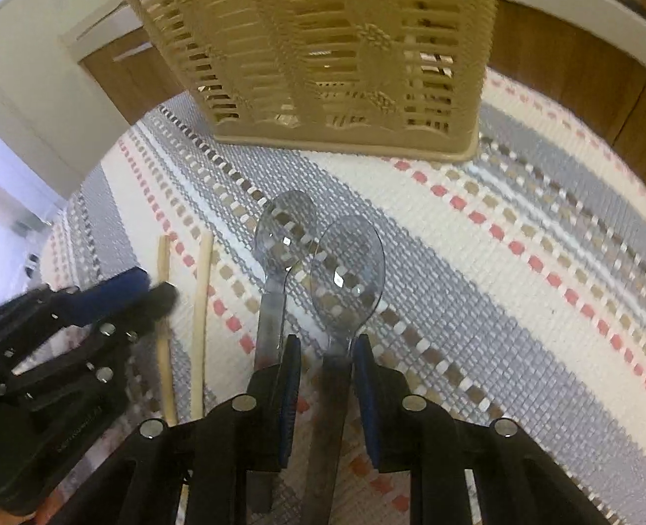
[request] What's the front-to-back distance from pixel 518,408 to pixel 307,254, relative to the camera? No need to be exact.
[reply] Around 52 mm deeper.
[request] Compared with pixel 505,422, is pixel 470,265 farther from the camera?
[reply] yes
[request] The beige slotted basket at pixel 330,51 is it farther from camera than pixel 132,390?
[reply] no
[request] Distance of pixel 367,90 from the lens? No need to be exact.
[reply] 131 mm.
